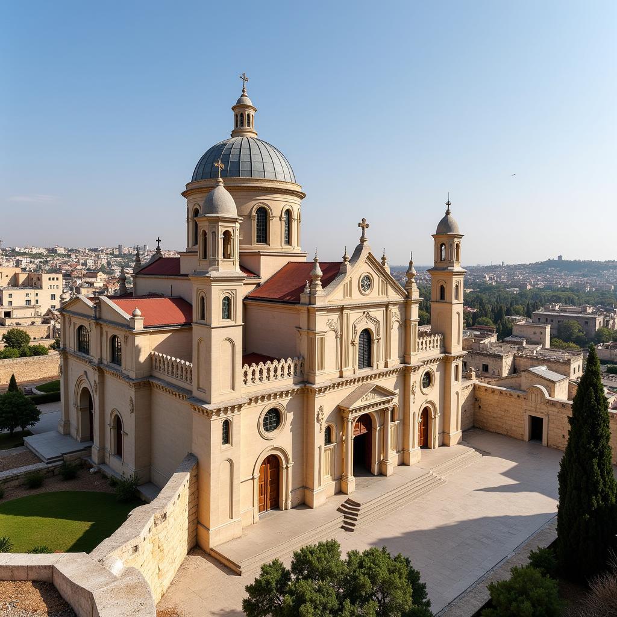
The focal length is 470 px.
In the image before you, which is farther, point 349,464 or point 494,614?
point 349,464

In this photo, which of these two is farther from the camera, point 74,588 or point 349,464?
point 349,464

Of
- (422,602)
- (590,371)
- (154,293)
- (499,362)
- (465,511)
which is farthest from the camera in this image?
(499,362)

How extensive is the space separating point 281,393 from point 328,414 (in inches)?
125

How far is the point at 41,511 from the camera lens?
2239 centimetres

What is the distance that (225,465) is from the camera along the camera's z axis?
63.6 ft

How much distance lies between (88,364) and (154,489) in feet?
30.7

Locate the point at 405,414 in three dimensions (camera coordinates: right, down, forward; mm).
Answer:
(5680, 6208, 27391)

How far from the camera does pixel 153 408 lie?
23859mm

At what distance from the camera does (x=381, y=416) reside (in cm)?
2591

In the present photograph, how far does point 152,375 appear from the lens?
2389cm

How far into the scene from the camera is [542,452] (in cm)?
3036

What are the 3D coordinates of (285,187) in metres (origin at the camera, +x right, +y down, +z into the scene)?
(-1.44, -7.48, 29.05)

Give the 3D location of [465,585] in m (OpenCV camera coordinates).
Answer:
(5.94, 10.51, 17.77)

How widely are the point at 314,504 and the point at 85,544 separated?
1002cm

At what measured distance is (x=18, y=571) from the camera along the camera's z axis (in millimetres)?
11297

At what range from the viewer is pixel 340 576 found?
506 inches

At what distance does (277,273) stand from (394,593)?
18.5 meters

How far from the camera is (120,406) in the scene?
1001 inches

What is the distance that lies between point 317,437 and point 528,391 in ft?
57.0

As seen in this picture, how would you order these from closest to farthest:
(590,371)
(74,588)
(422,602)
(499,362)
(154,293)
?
(74,588)
(422,602)
(590,371)
(154,293)
(499,362)

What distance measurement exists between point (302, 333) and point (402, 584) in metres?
12.2
